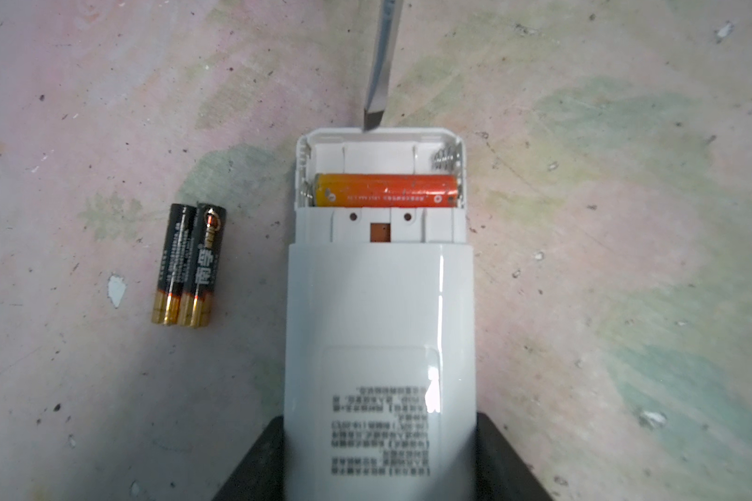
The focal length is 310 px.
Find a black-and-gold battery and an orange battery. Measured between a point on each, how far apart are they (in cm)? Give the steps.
Black-and-gold battery: pixel (201, 272), depth ~ 11.7 cm
Orange battery: pixel (341, 191), depth ~ 9.4 cm
Difference in the image plane ~ 6.0 cm
Depth difference = 11.7 - 9.4 = 2.3 cm
Total distance = sqrt(difference in the image plane**2 + depth difference**2) = sqrt(6.0**2 + 2.3**2) = 6.4 cm
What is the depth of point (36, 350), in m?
0.142
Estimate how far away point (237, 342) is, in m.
0.120
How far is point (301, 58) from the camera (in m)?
0.128
